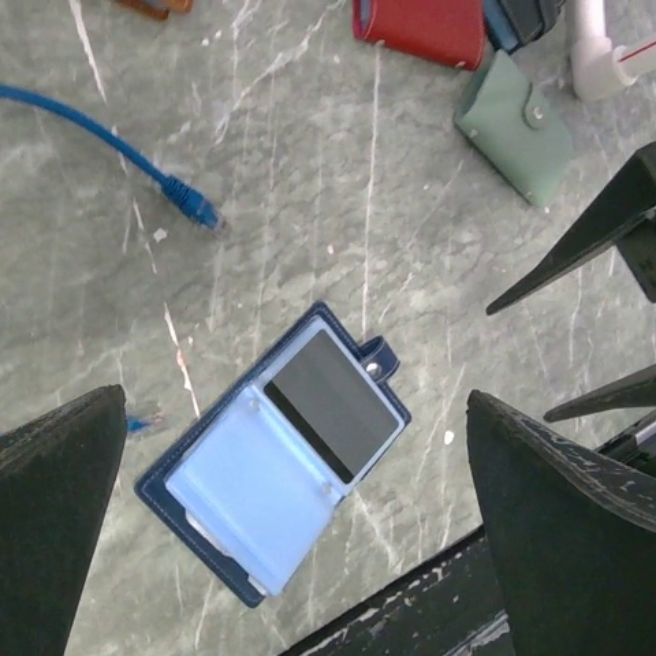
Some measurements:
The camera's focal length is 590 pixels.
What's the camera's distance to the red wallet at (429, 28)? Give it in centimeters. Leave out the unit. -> 41.3
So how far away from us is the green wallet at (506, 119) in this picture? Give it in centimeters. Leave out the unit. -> 45.3
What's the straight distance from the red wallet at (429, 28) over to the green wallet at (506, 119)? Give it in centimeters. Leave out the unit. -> 9.2
